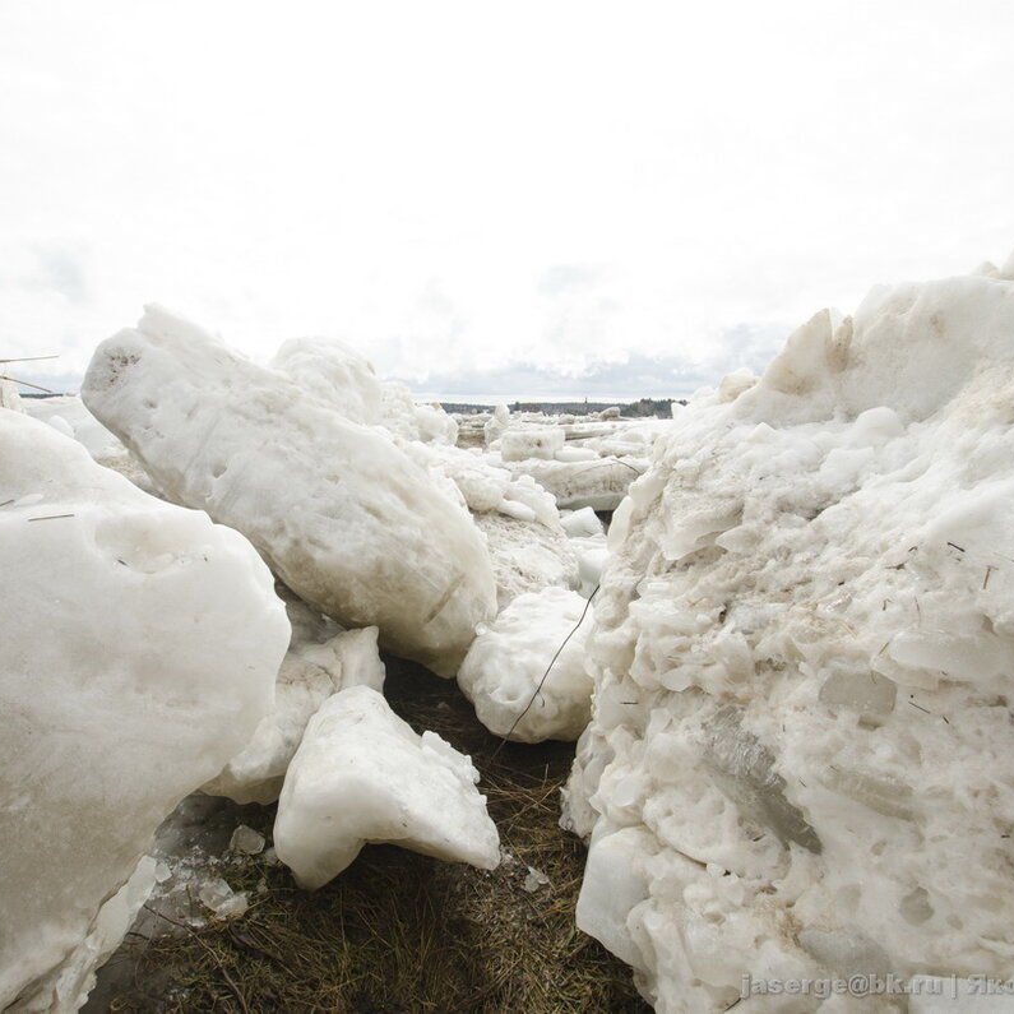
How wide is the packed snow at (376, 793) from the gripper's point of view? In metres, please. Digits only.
0.41
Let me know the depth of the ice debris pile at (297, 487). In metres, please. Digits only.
2.16
